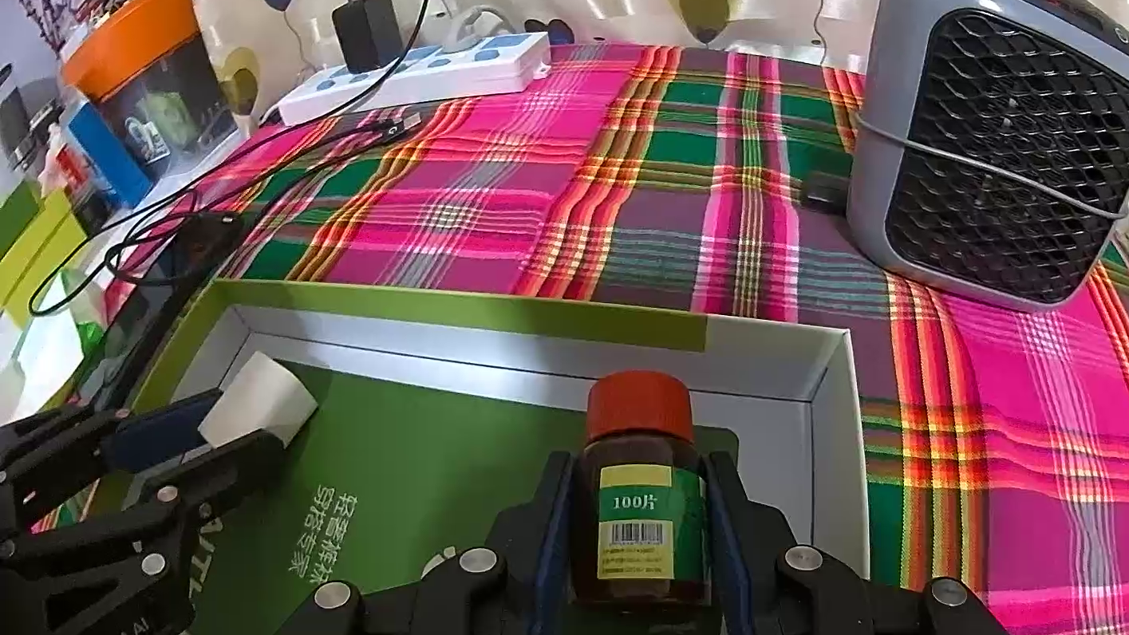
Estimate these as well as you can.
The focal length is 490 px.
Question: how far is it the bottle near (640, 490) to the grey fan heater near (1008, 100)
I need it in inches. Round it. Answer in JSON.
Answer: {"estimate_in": 6}

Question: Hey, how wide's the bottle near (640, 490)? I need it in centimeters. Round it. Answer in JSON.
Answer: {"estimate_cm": 3}

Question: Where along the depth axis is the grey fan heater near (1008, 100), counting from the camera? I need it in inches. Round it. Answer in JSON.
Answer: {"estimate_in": 4}

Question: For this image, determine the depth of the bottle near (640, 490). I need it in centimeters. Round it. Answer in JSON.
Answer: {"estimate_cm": 10}

